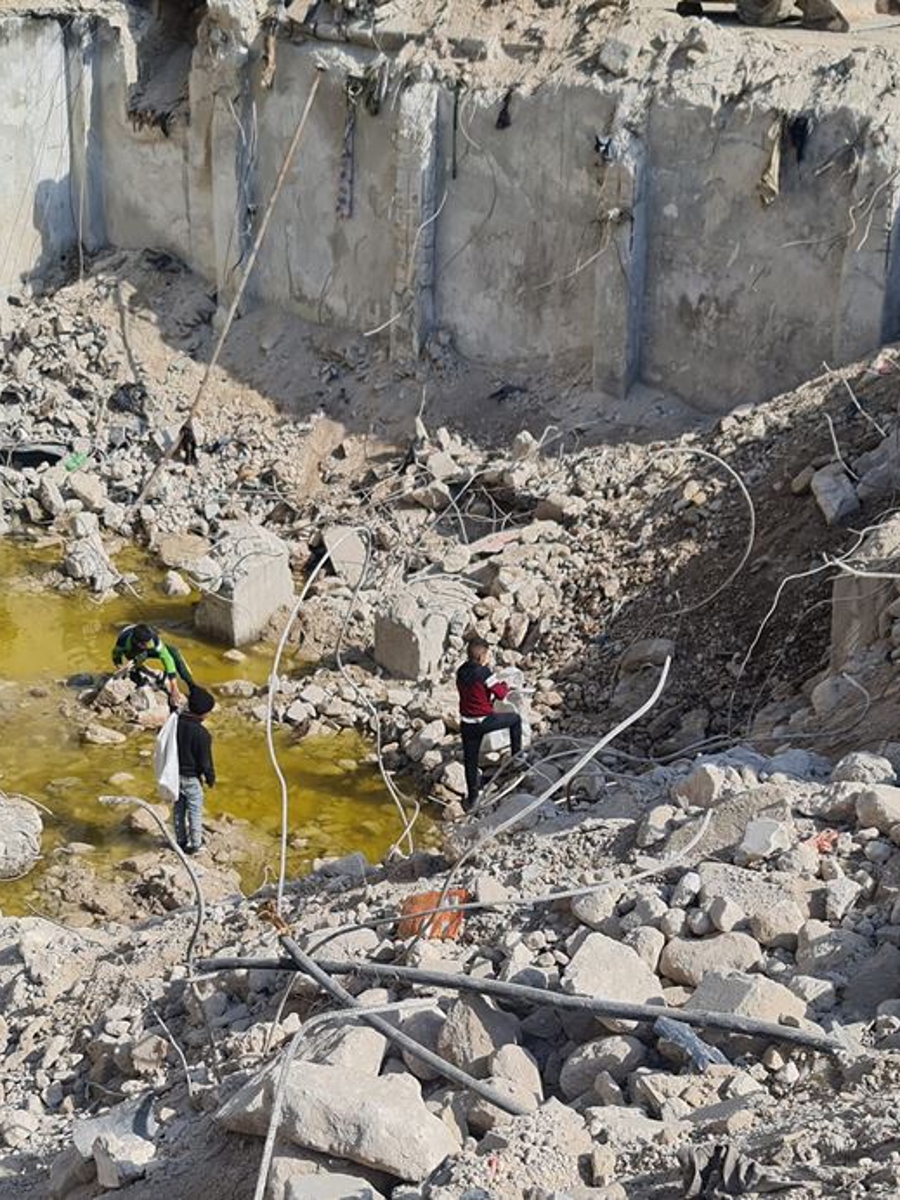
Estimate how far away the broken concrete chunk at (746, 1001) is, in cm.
479.7
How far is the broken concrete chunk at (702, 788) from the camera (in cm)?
658.6
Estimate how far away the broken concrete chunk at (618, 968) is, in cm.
516.8
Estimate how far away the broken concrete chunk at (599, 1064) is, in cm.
478.1
